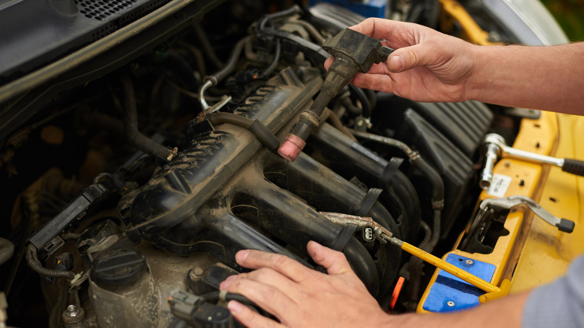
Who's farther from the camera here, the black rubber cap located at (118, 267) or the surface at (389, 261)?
the surface at (389, 261)
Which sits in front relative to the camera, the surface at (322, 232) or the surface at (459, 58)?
the surface at (322, 232)
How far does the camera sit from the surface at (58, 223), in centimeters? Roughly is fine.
67 cm
